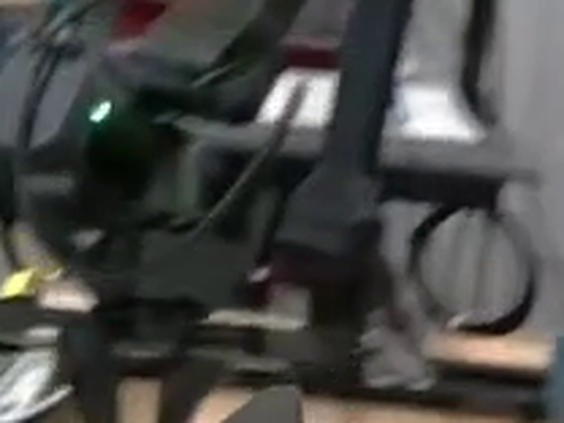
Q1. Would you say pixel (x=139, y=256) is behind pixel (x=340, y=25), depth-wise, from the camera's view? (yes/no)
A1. No.

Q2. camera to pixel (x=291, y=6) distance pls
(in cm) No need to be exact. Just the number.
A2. 53

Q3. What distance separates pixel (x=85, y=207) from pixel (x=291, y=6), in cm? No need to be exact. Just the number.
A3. 18

